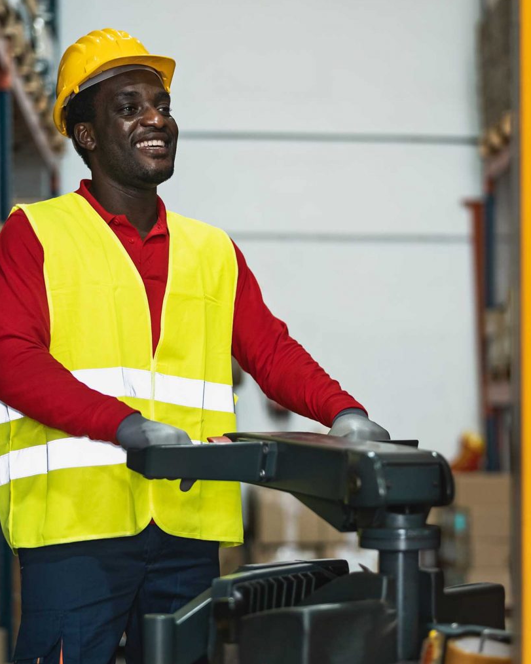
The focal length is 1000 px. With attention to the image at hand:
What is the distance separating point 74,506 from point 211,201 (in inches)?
285

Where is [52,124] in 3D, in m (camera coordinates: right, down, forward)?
(-1.61, -1.56, 7.55)

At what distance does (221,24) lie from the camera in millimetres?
9135

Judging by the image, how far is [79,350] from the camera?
2.07m

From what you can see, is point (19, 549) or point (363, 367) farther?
point (363, 367)

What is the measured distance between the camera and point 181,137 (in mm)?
8970

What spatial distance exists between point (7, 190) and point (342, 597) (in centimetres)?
427

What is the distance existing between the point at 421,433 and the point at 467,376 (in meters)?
0.71

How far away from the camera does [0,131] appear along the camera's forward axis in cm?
539

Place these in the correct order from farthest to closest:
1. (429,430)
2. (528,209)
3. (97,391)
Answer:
(429,430) → (97,391) → (528,209)

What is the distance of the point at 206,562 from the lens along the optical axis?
7.00ft

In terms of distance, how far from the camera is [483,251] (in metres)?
9.43

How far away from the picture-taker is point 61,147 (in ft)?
26.5

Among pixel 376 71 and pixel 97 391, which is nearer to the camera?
pixel 97 391

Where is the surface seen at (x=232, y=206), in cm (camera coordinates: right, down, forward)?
(-30, -115, 915)

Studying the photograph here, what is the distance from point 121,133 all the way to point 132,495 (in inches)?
31.5

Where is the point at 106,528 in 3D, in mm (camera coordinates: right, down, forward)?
(-322, 398, 2025)

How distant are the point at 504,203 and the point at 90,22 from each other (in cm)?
406

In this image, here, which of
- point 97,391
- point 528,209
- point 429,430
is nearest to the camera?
point 528,209

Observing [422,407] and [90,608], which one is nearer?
[90,608]

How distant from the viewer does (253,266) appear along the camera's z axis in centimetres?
919

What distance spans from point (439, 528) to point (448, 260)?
8.23 meters

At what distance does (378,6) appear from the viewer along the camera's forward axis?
374 inches
